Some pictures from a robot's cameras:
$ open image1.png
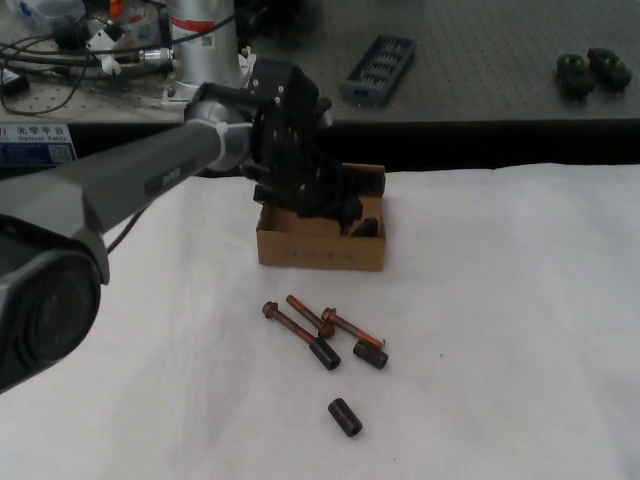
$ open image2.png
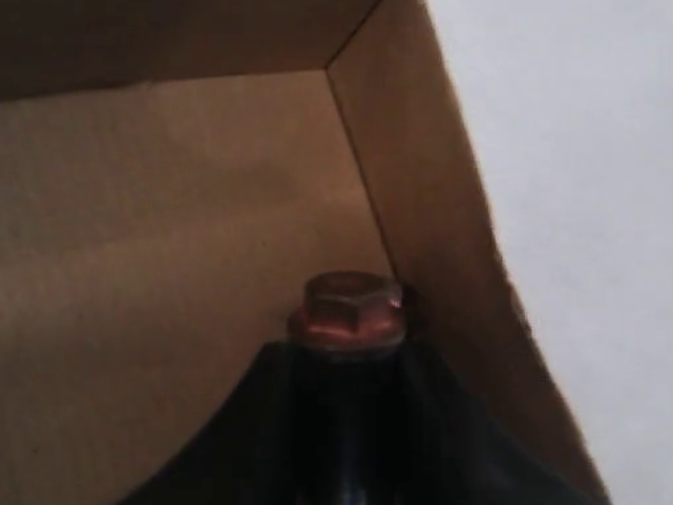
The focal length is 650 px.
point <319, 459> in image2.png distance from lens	105mm
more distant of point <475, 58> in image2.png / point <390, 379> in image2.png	point <475, 58> in image2.png
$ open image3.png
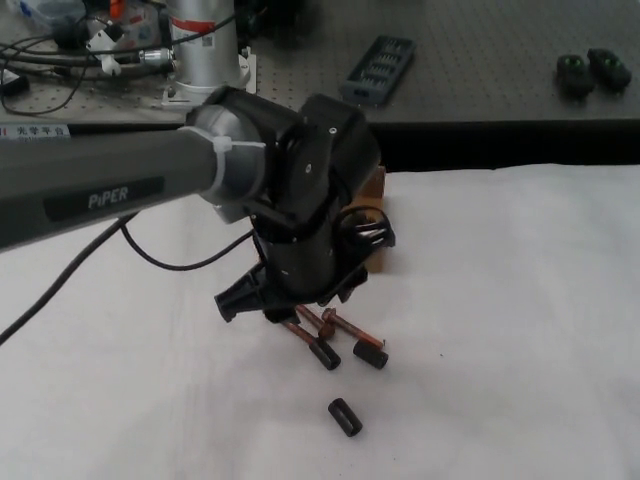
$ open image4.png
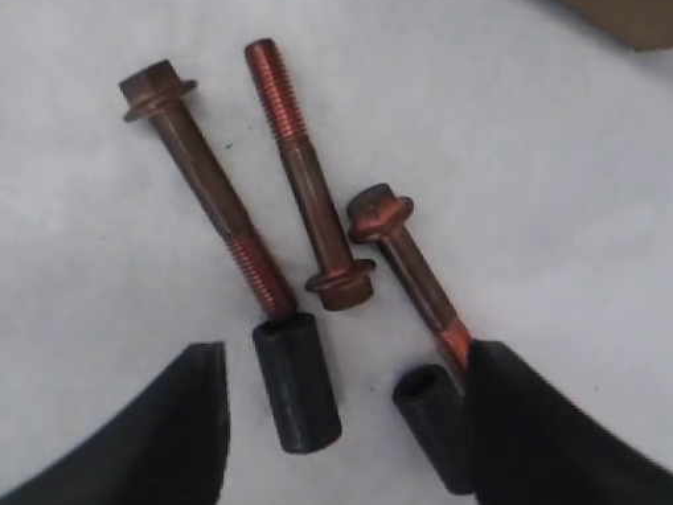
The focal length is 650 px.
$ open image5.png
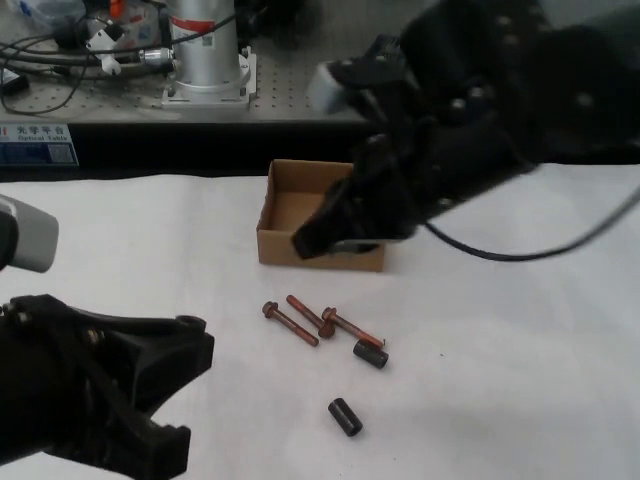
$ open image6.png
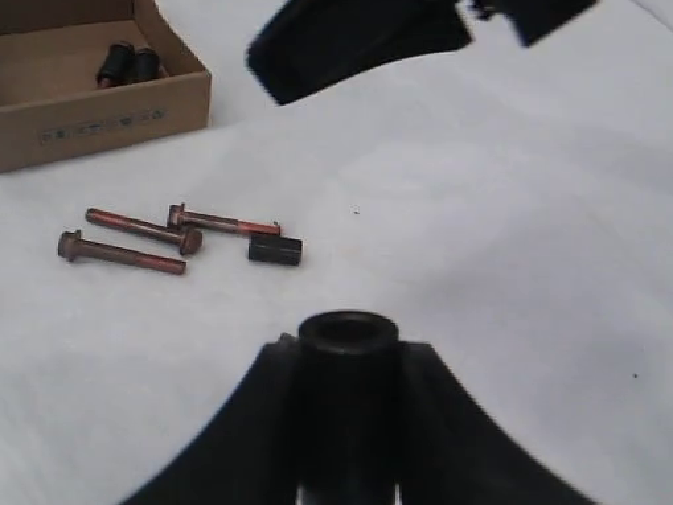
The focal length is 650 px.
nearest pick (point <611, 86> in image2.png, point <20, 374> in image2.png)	point <20, 374> in image2.png
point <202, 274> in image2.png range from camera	147mm
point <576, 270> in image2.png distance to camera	195mm
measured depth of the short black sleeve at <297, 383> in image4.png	173mm
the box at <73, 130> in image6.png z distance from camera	426mm
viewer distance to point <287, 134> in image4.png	171mm
